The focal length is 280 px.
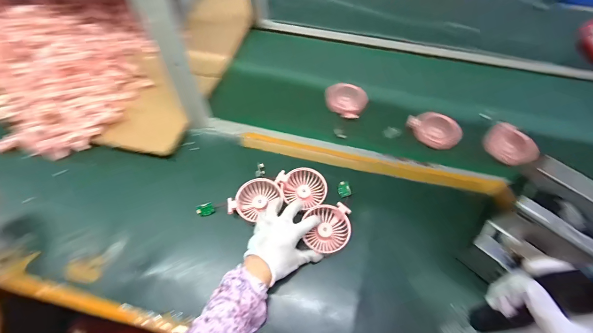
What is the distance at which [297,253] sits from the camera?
46.5 cm

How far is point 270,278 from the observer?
1.400 ft

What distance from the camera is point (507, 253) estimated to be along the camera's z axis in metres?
0.420

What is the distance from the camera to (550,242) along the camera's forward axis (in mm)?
388

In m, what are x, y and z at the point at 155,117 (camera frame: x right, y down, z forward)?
(-0.343, -0.119, 0.670)

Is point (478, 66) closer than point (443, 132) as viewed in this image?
No

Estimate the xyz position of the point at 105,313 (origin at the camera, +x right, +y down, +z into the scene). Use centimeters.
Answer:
(-31.7, 24.3, 45.6)

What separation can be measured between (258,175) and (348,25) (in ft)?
4.061

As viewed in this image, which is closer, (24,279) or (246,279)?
(246,279)

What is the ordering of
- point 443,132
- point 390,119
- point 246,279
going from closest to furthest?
point 246,279 → point 443,132 → point 390,119

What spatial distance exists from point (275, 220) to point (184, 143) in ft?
0.980

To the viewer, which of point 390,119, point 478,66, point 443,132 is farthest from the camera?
point 478,66

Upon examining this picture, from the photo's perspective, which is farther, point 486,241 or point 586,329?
point 486,241

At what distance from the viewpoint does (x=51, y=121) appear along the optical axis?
24.16 inches

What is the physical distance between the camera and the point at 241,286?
1.331 feet

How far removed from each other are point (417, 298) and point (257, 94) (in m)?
0.604

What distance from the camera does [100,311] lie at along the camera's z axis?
0.456m

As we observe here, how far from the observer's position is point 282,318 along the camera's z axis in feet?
1.488

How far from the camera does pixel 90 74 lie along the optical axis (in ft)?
2.190

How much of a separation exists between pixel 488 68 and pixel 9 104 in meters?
1.325

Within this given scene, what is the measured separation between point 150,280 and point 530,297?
55.7cm

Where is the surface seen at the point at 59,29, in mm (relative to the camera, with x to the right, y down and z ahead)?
(-615, -356, 716)

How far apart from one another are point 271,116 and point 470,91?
84.3 cm
